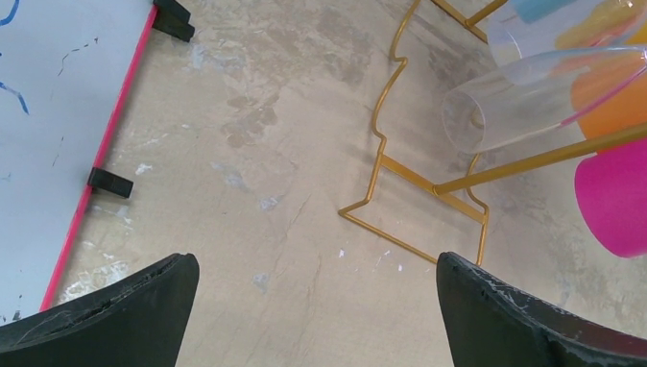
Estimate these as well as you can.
Input: For this photo, is the spot at (305, 183) or the spot at (471, 199) closer to the camera?
Output: the spot at (305, 183)
Input: What's the camera depth reading for the spot at (165, 69) in m?
Output: 0.360 metres
Input: If I'm looking through this camera, how far away is the spot at (558, 84) in m?
Output: 0.254 metres
Input: Is the spot at (238, 211) at a shallower depth than the spot at (560, 181)? (Y/N)
Output: Y
